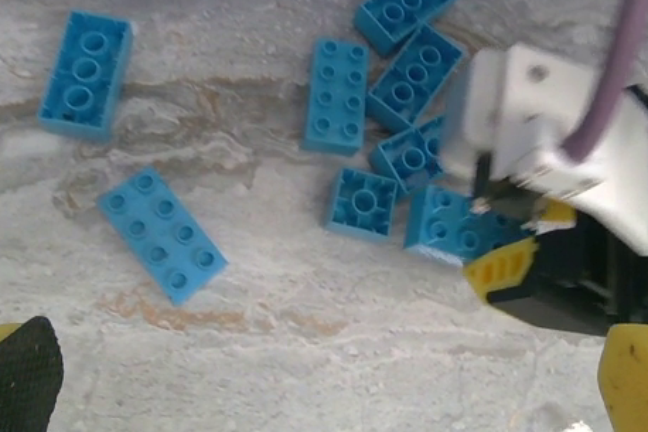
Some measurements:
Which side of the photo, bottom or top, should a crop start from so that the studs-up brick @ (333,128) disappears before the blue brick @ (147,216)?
top
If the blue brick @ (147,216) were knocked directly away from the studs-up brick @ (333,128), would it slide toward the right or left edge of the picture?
left
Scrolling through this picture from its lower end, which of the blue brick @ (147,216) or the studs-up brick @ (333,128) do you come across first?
the blue brick
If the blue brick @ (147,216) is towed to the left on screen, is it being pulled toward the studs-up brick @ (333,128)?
no
